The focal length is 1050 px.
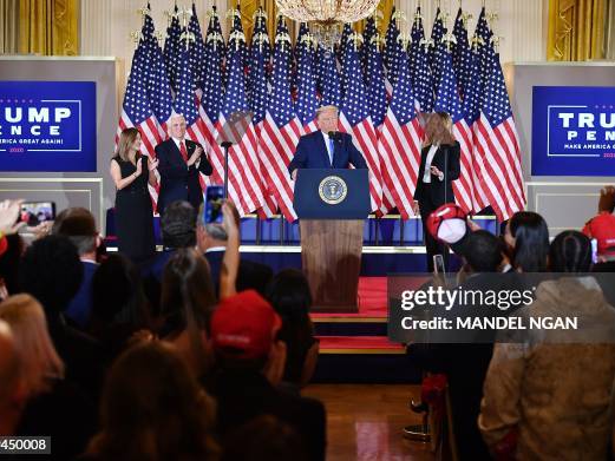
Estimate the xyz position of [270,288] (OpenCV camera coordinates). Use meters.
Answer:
(-0.14, 0.22, 4.07)

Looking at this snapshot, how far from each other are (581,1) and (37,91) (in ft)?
21.1

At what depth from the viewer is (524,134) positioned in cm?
1189

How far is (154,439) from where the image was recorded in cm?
232

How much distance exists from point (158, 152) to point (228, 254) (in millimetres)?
5655

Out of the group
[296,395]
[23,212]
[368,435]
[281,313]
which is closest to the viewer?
[296,395]

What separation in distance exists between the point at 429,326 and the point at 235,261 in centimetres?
102

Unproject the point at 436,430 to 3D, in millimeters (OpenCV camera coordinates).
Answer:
(684, 1067, 5581)

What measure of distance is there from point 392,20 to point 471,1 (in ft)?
4.60

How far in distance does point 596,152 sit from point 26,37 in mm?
6801

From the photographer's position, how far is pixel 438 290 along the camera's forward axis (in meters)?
5.05

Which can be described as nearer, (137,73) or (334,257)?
(334,257)

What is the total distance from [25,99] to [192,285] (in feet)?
28.2

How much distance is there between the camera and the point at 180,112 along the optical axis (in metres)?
11.6

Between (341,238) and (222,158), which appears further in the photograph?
(222,158)

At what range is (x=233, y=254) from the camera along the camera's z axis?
437cm

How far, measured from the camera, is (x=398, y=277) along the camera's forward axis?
1014cm

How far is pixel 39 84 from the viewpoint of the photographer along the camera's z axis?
38.4 feet

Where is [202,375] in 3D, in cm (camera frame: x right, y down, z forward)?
(-32, 44, 321)

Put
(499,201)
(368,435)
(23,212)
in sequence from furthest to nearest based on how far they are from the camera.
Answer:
(499,201)
(368,435)
(23,212)

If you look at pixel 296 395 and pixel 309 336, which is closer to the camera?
pixel 296 395

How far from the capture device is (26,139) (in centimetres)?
1176

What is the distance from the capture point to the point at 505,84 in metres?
12.0
